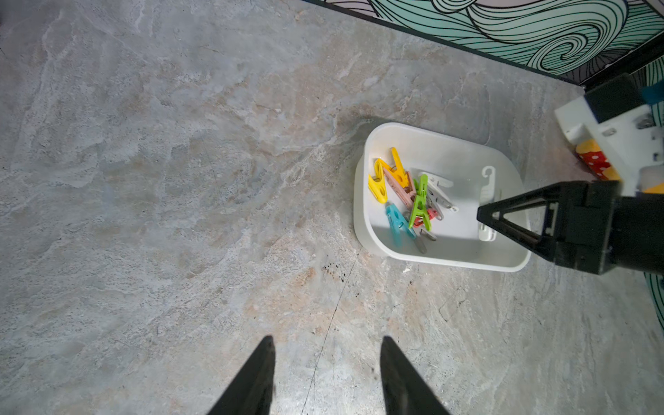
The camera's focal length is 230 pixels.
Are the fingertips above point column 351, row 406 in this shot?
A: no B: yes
B: yes
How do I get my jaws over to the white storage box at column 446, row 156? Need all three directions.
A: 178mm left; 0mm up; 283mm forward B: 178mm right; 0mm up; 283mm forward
B: 178mm right; 0mm up; 283mm forward
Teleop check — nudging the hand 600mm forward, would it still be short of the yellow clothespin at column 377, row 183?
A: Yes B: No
B: No
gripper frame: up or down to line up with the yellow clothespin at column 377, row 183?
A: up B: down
B: down
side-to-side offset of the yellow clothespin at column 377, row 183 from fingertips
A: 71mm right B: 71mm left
A: 71mm right
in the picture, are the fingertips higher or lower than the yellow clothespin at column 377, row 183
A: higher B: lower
B: lower
